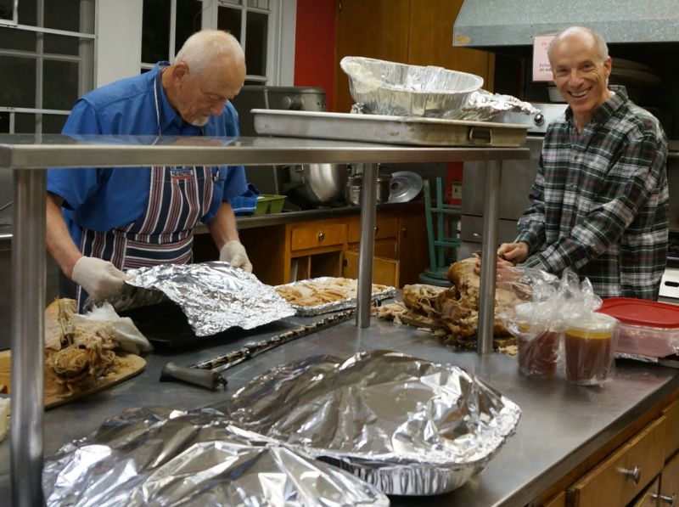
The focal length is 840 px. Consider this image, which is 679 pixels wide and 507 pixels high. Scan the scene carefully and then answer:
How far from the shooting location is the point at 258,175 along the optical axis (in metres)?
4.71

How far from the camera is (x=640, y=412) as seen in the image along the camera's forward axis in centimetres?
176

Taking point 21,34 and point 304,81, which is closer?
point 21,34

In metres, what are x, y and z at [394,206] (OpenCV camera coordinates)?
(0.33, -0.28, 5.09)

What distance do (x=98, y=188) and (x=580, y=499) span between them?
1.57 m

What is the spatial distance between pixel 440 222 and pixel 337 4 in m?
1.69

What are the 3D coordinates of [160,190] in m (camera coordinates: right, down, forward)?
(-0.53, -0.19, 2.49)

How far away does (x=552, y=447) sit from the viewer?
1473 mm

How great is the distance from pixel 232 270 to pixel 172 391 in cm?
60

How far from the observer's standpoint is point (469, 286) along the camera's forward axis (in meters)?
2.13

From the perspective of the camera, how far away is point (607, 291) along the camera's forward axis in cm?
267

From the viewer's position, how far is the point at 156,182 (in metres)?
2.47

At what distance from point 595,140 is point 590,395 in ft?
3.69

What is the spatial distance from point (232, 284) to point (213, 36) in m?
0.75

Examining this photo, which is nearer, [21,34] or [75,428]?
[75,428]

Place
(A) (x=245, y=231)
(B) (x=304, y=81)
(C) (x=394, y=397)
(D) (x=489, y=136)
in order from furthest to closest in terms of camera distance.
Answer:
(B) (x=304, y=81), (A) (x=245, y=231), (D) (x=489, y=136), (C) (x=394, y=397)

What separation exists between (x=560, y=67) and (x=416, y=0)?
2739mm

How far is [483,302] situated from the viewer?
2.00m

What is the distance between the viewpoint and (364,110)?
1861 millimetres

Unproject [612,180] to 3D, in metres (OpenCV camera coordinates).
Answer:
(0.85, -0.23, 2.60)

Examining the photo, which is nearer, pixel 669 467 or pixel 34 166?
pixel 34 166

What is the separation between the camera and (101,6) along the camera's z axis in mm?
4227

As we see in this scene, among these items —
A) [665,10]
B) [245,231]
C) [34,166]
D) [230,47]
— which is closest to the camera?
[34,166]
